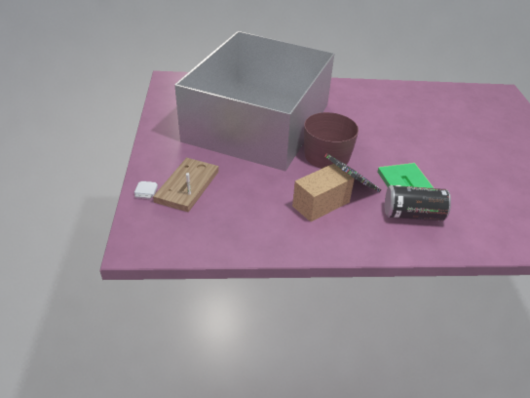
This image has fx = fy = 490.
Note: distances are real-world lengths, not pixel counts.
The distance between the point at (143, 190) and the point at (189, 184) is 10.2 cm.
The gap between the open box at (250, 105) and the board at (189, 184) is 6.6 cm.
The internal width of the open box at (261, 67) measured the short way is 25.9 cm.
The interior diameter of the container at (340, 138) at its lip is 12.0 cm.
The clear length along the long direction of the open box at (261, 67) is 32.4 cm.
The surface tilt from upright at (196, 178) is 90 degrees.
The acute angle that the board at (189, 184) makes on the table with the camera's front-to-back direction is 19 degrees.
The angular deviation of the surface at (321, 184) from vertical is 90 degrees.
